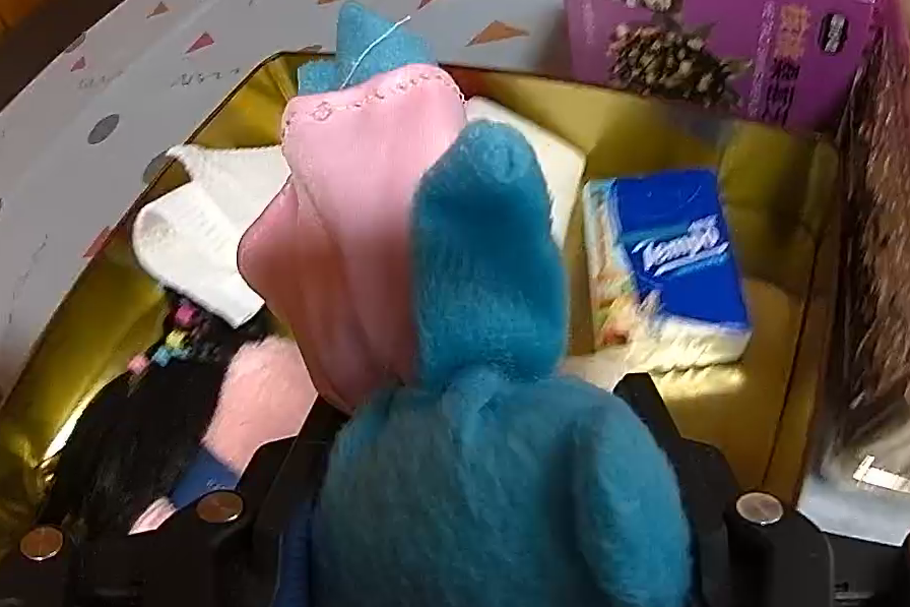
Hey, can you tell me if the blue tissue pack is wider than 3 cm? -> yes
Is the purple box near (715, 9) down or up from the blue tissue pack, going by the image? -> up
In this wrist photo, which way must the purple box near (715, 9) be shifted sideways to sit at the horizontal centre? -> left
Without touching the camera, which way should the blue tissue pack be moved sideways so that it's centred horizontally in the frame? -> left
